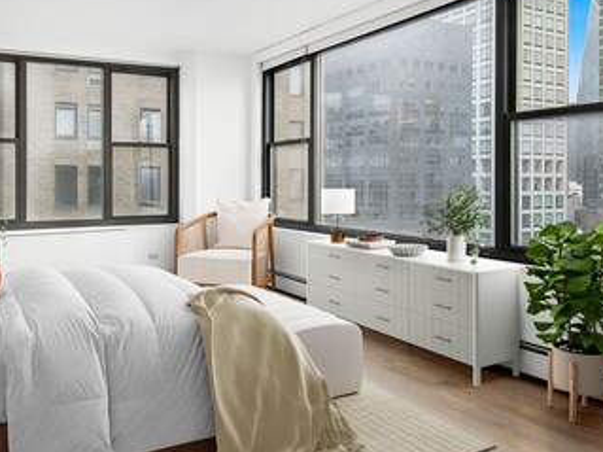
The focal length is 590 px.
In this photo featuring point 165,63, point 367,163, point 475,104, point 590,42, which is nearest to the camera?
point 590,42

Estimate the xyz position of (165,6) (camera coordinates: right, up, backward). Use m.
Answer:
(-1.14, 1.83, -4.70)

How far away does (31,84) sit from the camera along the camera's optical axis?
5701 millimetres

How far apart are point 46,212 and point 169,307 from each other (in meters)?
3.96

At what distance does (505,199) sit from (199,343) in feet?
7.98

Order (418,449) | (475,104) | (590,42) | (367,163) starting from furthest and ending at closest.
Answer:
(367,163)
(475,104)
(590,42)
(418,449)

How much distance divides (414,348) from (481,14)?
2412 mm

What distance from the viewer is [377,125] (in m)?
5.23

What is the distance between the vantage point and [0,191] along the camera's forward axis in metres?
5.60

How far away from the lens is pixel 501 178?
13.2ft

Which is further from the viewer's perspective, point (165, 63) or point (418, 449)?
point (165, 63)

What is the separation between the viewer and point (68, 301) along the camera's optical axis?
7.85ft

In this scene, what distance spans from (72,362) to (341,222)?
3.80 meters

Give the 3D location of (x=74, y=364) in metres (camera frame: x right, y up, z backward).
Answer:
(-0.86, -0.52, -2.15)

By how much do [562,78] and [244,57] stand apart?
3.83 m

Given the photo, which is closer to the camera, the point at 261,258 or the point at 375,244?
the point at 375,244

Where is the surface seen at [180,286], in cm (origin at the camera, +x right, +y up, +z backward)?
(-63, -31, -299)

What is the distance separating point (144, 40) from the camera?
19.2 feet

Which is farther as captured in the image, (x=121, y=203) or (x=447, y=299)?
(x=121, y=203)

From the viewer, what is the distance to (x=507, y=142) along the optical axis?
401cm

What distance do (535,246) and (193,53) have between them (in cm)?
433

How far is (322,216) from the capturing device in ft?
19.7

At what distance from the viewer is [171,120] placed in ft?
21.4
